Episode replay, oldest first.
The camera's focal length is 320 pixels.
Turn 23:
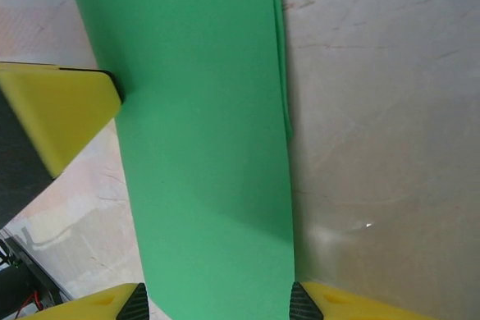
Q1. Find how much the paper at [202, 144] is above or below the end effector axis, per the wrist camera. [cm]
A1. Roughly 3.3 cm up.

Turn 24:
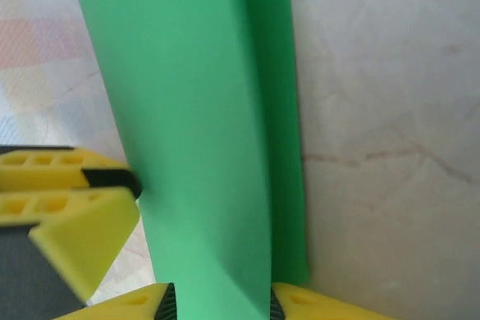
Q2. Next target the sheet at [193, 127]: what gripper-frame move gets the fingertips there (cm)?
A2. The move is 0.8 cm to the left, 4.2 cm up and 3.1 cm forward.

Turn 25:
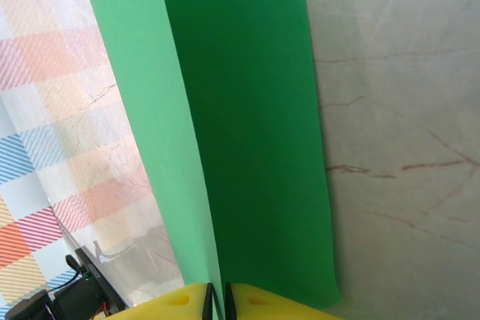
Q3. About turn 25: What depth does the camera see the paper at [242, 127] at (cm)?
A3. About 7.1 cm.

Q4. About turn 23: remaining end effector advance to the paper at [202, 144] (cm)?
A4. 3.9 cm forward.

